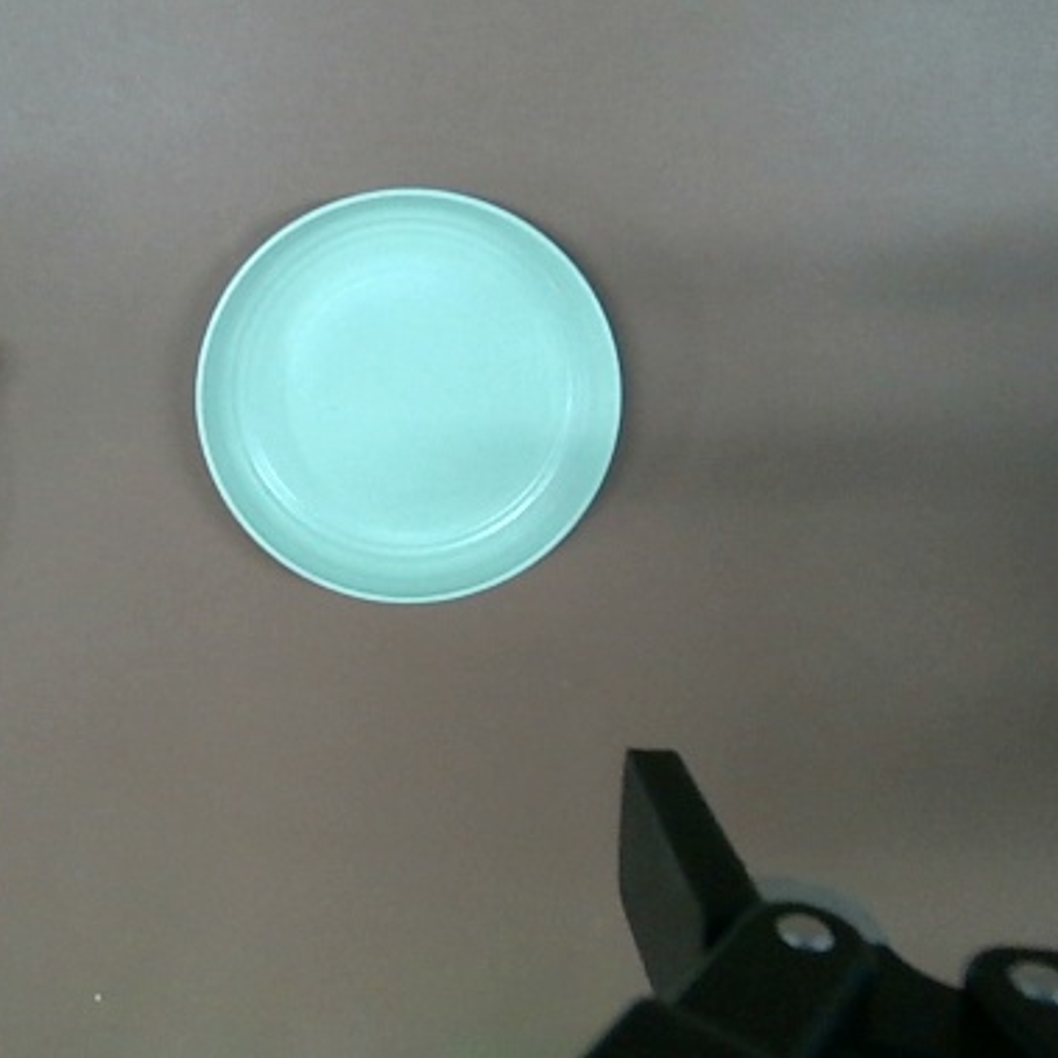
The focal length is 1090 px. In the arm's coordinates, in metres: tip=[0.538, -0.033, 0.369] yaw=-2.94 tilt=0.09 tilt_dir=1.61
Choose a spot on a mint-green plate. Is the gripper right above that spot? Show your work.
Mint-green plate: at (406, 361)
Spot straight below the gripper: (364, 391)
Error right in the picture ≈ 0.021 m
Error up in the picture ≈ 0.014 m
Picture right, in the arm's axes = (cos(yaw), sin(yaw)) = (cos(-2.94), sin(-2.94)) = (-0.980, -0.200)
Picture up, in the arm's axes = (-sin(yaw), cos(yaw)) = (0.200, -0.980)
Move = error right × picture right + error up × picture up = 0.021 × (-0.980, -0.200) + 0.014 × (0.200, -0.980) = (-0.018, -0.018) m
Target = tip + move = (0.538, -0.033) + (-0.018, -0.018) = (0.520, -0.051) m
Distance to move = √((-0.018)² + (-0.018)²) = 0.025 m
Lined up (within 0.02 m)? 0.025 ≥ 0.02, so no
